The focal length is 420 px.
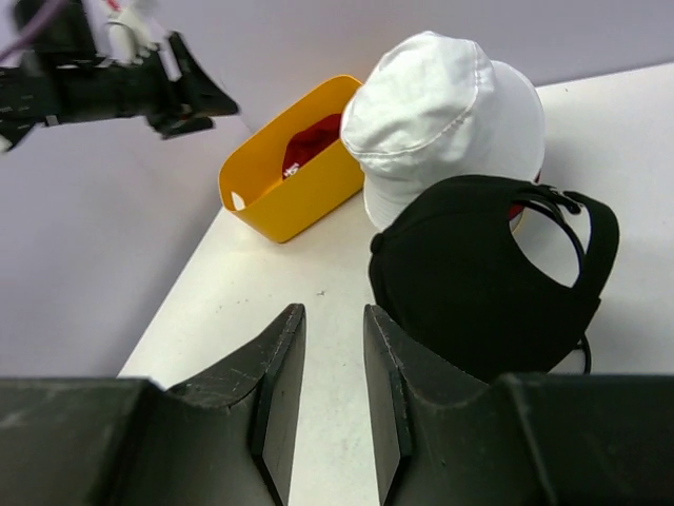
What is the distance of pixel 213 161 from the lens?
3.245ft

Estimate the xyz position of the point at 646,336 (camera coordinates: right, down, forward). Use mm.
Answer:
(294, 80, 387)

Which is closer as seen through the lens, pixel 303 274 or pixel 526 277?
pixel 526 277

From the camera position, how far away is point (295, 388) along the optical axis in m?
0.120

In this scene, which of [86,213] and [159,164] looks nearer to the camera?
[86,213]

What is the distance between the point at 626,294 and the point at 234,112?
51.3 centimetres

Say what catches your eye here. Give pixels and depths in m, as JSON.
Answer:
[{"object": "black cap", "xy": [474, 274], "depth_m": 0.253}]

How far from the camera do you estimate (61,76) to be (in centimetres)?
41.8

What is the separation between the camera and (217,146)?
994 mm

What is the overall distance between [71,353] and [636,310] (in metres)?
0.885

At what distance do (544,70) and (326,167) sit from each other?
0.370 m

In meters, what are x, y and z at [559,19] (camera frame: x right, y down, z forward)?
(0.312, -0.322, 0.568)

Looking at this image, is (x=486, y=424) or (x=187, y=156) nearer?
(x=486, y=424)

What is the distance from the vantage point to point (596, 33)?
0.564 metres

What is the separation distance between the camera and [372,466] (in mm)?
450

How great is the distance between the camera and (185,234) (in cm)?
94.5

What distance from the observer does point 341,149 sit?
0.652 metres

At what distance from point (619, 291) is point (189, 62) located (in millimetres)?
549
